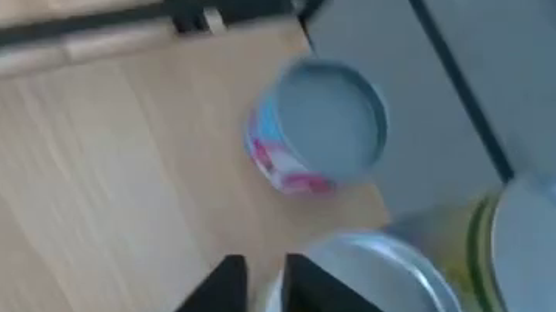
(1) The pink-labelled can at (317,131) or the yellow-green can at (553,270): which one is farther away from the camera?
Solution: It would be the pink-labelled can.
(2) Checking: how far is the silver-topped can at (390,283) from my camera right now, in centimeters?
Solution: The silver-topped can at (390,283) sits about 13.5 centimeters away.
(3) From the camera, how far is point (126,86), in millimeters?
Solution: It's roughly 226 millimeters from the lens.
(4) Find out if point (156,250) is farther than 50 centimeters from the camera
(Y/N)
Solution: N
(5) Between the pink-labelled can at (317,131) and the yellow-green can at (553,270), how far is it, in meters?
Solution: 0.103 meters
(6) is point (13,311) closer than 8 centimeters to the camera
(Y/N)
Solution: N
